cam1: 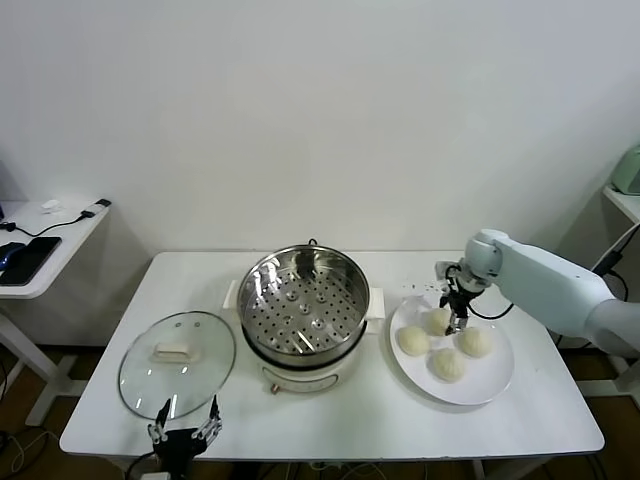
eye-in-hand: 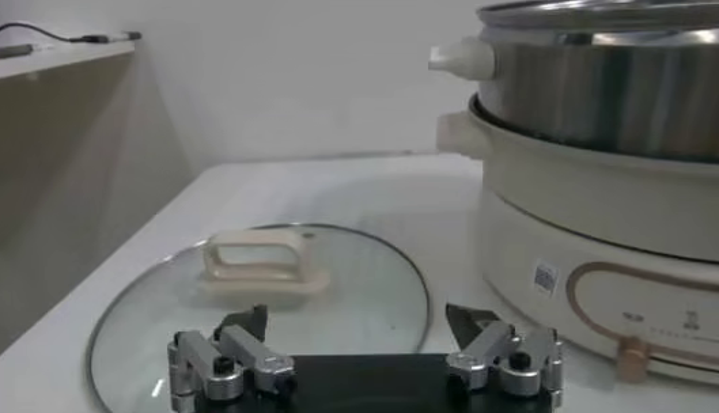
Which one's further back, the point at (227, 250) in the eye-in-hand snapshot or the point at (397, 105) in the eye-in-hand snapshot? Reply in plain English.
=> As for the point at (227, 250) in the eye-in-hand snapshot and the point at (397, 105) in the eye-in-hand snapshot, the farther away is the point at (397, 105) in the eye-in-hand snapshot.
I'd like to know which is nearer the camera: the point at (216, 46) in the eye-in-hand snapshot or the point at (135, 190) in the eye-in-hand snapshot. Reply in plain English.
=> Between the point at (216, 46) in the eye-in-hand snapshot and the point at (135, 190) in the eye-in-hand snapshot, the one that comes first in depth is the point at (216, 46) in the eye-in-hand snapshot.
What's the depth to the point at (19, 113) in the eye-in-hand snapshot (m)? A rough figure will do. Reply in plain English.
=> Measured from the camera, the point at (19, 113) in the eye-in-hand snapshot is 0.74 m away.
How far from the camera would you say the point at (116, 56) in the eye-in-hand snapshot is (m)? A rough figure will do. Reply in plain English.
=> The distance from the camera to the point at (116, 56) in the eye-in-hand snapshot comes out to 0.69 m.
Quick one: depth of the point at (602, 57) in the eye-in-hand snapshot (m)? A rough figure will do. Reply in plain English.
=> The distance between the lens and the point at (602, 57) in the eye-in-hand snapshot is 0.24 m.
